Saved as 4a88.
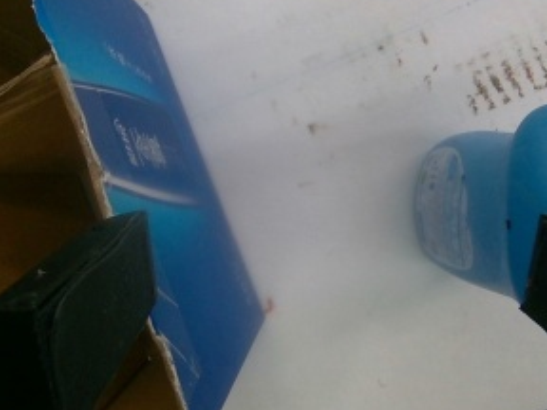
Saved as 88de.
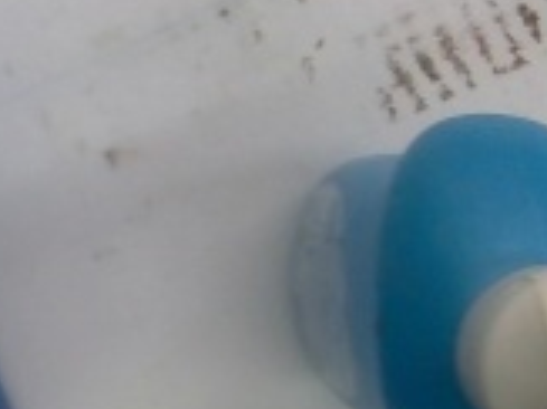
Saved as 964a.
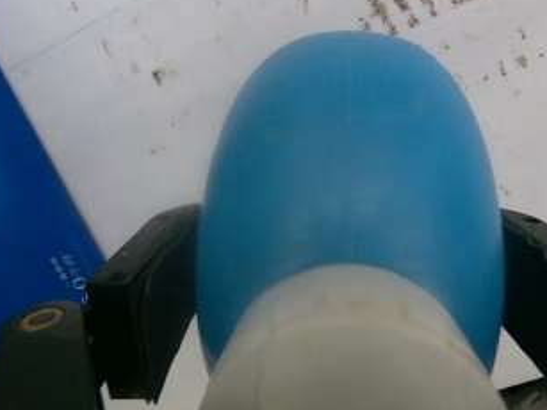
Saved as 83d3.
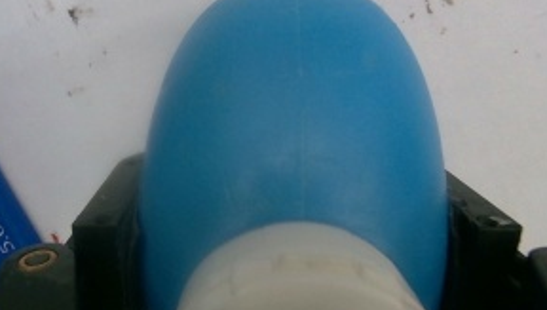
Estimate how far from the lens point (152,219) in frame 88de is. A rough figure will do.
The range from the camera to point (152,219) in frame 88de is 0.31 metres.
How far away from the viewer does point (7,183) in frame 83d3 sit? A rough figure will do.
Point (7,183) in frame 83d3 sits 0.23 metres from the camera.
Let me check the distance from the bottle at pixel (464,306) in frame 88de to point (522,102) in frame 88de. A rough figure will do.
The vector from the bottle at pixel (464,306) in frame 88de to point (522,102) in frame 88de has a length of 0.20 metres.
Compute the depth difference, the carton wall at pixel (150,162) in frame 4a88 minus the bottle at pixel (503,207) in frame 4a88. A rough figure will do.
Along the optical axis, the carton wall at pixel (150,162) in frame 4a88 lies beyond the bottle at pixel (503,207) in frame 4a88 by 0.06 metres.
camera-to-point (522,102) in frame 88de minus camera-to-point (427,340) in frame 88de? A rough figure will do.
The camera's distance to point (522,102) in frame 88de is greater than its distance to point (427,340) in frame 88de by 0.18 metres.
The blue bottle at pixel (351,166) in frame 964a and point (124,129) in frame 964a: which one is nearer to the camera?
In the depth comparison of the blue bottle at pixel (351,166) in frame 964a and point (124,129) in frame 964a, the closer one is the blue bottle at pixel (351,166) in frame 964a.
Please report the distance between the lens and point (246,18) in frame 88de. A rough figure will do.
The camera sees point (246,18) in frame 88de at a depth of 0.31 metres.
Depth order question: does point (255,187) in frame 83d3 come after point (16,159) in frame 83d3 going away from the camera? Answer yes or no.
No.
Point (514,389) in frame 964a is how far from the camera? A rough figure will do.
The range from the camera to point (514,389) in frame 964a is 0.23 metres.
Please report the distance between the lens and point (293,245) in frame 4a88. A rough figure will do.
Point (293,245) in frame 4a88 has a depth from the camera of 0.31 metres.
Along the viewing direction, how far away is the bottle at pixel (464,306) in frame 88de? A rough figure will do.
Along the camera's viewing axis, the bottle at pixel (464,306) in frame 88de is 0.14 metres out.
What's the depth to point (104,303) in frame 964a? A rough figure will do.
Seen from the camera, point (104,303) in frame 964a lies at a depth of 0.07 metres.
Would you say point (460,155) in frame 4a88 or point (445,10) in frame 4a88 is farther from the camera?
Between point (460,155) in frame 4a88 and point (445,10) in frame 4a88, the object deeper in the scene is point (445,10) in frame 4a88.
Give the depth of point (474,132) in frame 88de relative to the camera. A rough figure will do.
Point (474,132) in frame 88de appears at a camera distance of 0.17 metres.
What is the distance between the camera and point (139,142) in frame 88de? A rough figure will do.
The z-distance from the camera to point (139,142) in frame 88de is 0.31 metres.
